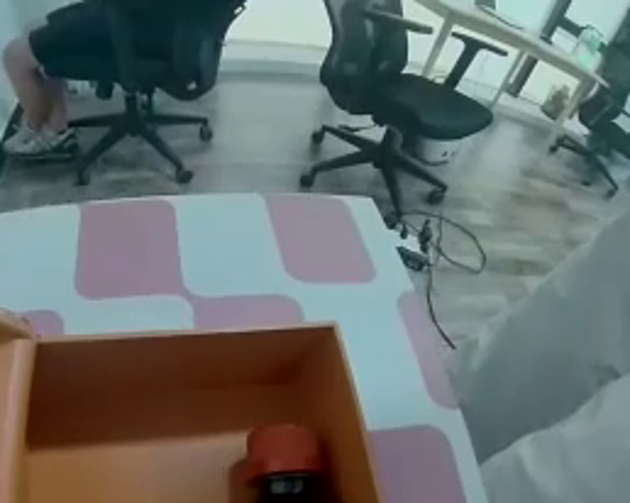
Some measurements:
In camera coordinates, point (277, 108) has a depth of 213 centimeters.
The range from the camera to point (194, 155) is 165 centimeters.
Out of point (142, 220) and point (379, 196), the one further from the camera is point (379, 196).
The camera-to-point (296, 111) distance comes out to 215 centimeters.
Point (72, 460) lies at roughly 12 centimeters from the camera.
